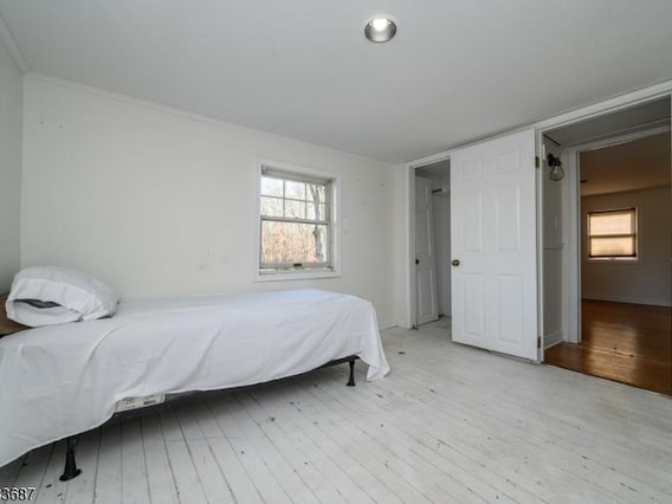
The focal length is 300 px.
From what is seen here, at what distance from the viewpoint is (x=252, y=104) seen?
8.86 feet

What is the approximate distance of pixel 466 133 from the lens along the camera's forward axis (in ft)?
10.7

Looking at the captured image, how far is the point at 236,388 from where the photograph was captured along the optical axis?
2.07 meters

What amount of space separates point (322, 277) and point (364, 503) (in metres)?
2.56

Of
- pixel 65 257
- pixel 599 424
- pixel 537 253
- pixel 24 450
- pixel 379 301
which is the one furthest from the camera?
pixel 379 301

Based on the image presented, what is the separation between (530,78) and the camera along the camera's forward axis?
7.21ft

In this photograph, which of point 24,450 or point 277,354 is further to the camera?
point 277,354

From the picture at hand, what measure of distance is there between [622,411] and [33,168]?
4519mm

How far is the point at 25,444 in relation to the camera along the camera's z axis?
4.80 ft

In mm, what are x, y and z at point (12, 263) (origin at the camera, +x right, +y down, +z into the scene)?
(-2132, 74, 2111)

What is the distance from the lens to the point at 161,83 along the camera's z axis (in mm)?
2384

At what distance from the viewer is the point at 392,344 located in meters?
3.63

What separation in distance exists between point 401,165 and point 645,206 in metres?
6.07

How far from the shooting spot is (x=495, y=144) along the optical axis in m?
3.22

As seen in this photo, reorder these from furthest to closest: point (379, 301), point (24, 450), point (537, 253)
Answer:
point (379, 301), point (537, 253), point (24, 450)

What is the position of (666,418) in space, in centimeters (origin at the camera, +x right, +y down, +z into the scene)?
(221, 111, 191)

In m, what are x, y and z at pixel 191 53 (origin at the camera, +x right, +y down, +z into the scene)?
(-0.94, -1.29, 2.02)

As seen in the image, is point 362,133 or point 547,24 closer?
point 547,24

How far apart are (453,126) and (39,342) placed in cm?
351

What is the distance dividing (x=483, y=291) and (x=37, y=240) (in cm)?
401

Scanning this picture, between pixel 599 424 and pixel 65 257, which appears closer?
pixel 599 424

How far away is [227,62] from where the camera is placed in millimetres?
2110

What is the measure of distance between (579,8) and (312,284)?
3124mm
